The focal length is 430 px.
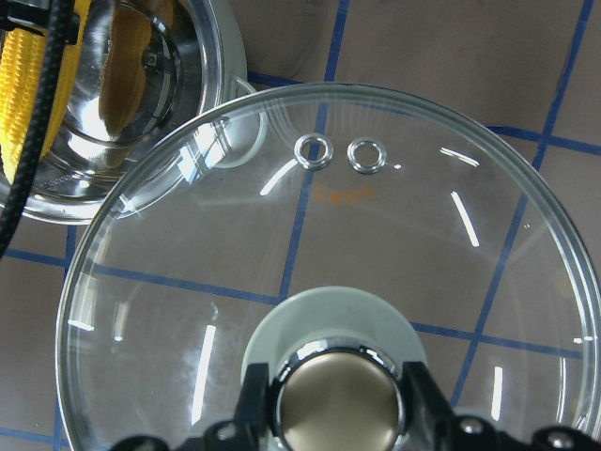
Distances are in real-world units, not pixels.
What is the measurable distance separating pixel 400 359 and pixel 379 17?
367 millimetres

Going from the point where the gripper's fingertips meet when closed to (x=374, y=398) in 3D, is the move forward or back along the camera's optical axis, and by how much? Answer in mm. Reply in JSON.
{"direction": "back", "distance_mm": 23}

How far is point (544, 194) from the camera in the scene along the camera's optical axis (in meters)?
0.188

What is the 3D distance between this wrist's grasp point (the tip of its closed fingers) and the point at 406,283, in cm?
29.2

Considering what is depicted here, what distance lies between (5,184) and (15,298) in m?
0.224

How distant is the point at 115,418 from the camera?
20.5cm

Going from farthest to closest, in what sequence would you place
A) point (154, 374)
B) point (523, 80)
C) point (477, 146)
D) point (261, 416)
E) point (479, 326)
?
point (479, 326) → point (523, 80) → point (154, 374) → point (477, 146) → point (261, 416)

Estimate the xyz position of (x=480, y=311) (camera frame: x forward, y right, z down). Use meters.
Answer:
(0.472, 0.189, 0.097)

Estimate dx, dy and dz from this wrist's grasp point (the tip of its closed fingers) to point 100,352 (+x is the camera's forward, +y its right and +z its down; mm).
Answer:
(45, -108, 1)

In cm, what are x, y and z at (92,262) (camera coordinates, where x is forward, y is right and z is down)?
(19.9, -9.8, 1.8)

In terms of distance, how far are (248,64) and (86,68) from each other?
0.482 ft

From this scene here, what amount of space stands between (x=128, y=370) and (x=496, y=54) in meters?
0.426

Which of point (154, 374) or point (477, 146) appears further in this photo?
point (154, 374)

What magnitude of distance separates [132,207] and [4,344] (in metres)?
0.440

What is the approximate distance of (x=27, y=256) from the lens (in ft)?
1.583

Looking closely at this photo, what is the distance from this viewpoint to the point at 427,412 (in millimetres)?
125

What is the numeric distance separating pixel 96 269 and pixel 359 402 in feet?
0.443

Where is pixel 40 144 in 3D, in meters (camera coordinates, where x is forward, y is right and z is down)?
(0.226, -0.139, -0.041)

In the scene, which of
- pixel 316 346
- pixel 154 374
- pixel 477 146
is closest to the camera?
pixel 316 346

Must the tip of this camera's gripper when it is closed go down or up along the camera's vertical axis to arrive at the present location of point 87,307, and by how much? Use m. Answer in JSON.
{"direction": "up", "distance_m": 0.021}

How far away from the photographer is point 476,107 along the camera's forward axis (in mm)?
444

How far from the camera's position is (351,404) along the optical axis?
13.6 cm

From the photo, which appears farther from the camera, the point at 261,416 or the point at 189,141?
the point at 189,141

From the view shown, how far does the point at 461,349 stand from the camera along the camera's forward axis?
50.4 cm

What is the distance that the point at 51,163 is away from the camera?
1.259 feet

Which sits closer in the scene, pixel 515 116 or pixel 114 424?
pixel 114 424

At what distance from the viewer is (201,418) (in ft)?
0.770
